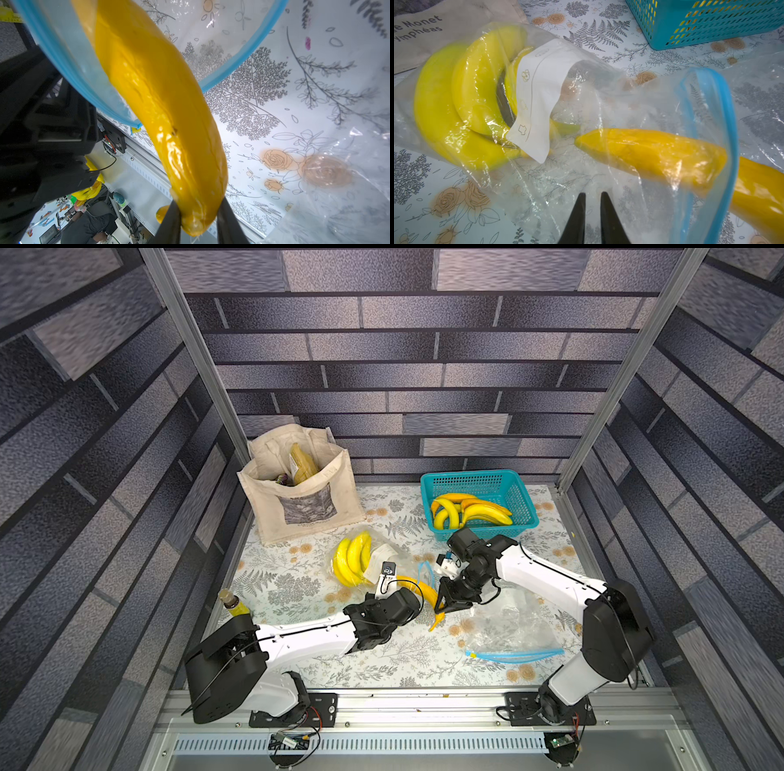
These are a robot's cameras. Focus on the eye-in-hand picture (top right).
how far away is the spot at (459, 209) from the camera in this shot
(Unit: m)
roughly 0.165 m
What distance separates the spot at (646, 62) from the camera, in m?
roughly 0.261 m
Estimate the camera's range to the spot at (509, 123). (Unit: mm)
roughly 158 mm
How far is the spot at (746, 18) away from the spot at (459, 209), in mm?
roughly 509 mm
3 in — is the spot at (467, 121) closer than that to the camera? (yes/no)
no
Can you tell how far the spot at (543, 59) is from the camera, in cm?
roughly 14.0 cm
